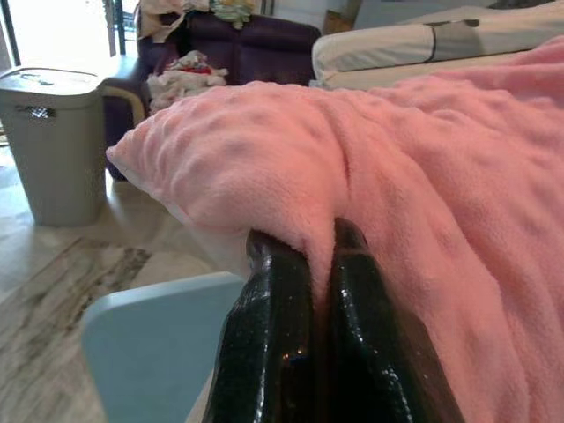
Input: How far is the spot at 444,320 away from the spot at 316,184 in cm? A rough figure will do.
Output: around 5 cm
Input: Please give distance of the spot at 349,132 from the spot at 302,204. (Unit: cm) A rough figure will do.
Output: around 5 cm
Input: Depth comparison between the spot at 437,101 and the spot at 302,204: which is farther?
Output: the spot at 437,101
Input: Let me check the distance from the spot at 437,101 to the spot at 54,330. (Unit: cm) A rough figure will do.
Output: around 117 cm
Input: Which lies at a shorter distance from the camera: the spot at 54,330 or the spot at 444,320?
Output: the spot at 444,320
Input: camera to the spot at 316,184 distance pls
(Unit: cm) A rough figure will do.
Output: around 9 cm
